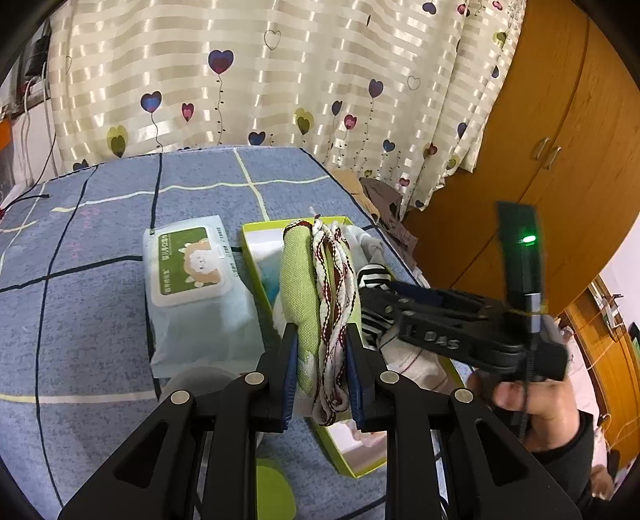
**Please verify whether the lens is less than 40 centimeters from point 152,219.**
Yes

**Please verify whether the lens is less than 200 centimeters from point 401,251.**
Yes

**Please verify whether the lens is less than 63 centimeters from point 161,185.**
Yes

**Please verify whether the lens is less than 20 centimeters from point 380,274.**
No

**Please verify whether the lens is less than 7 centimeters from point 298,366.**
No

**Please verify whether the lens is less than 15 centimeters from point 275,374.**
Yes

